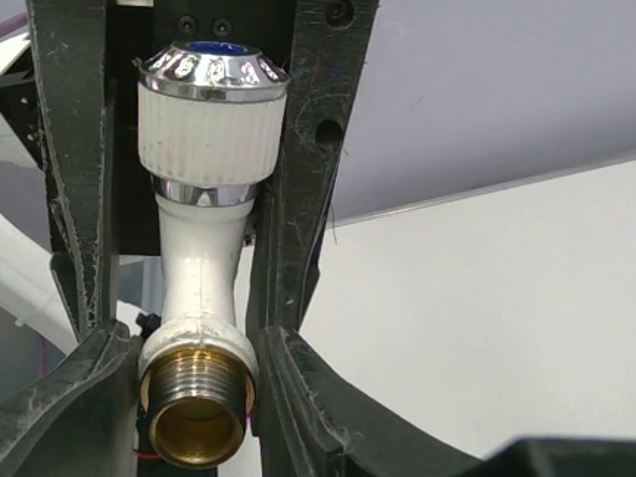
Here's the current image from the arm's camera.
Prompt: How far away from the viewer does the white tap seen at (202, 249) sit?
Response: 15.5 centimetres

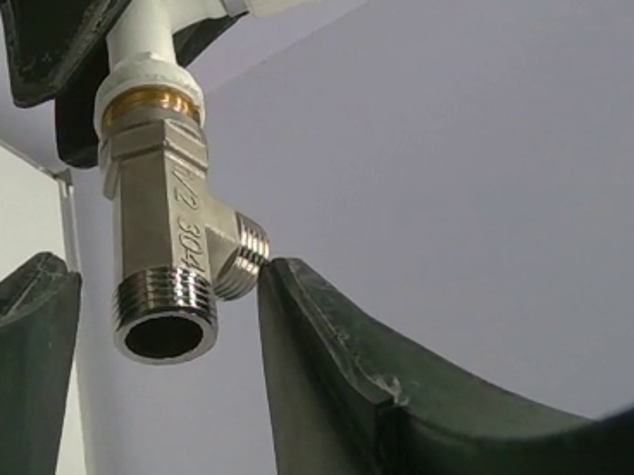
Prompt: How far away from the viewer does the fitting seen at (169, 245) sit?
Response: 14.4 centimetres

